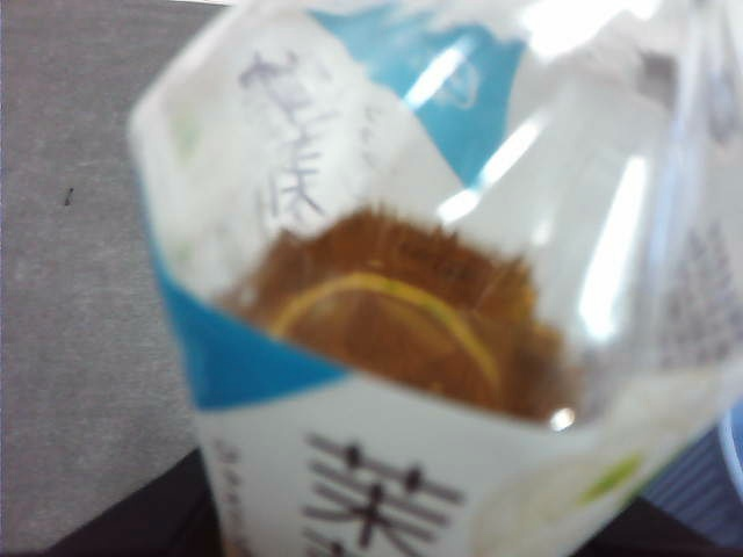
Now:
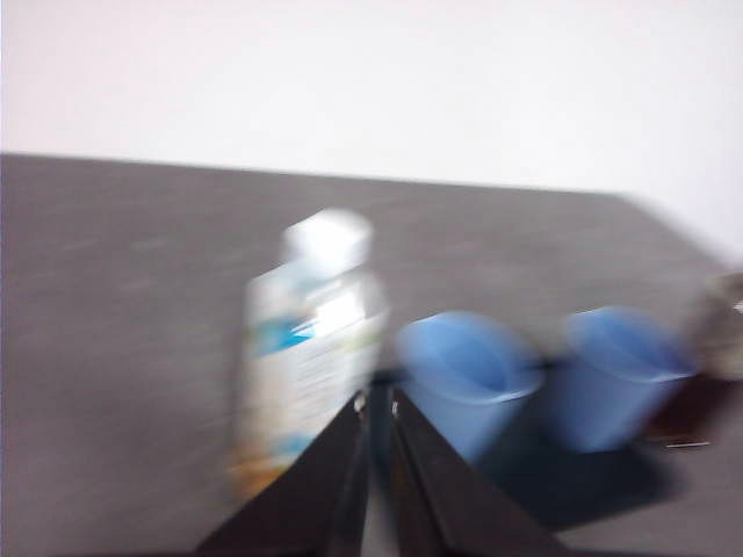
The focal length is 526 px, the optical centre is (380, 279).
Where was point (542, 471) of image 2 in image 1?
out of view
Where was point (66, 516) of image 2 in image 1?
out of view
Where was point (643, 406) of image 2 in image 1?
out of view
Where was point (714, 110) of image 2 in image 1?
out of view
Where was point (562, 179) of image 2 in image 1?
out of view
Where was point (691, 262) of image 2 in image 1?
out of view
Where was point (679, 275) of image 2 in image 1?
out of view
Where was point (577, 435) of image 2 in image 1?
out of view
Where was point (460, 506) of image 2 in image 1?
on the gripper
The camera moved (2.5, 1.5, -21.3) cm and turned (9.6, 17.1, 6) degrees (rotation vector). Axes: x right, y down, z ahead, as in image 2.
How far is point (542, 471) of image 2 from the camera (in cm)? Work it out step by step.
Same point in image 1: out of view, so can't triangulate
Estimated depth ~ 43.0 cm
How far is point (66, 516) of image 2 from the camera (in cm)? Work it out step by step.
Same point in image 1: out of view, so can't triangulate
Estimated depth ~ 31.9 cm
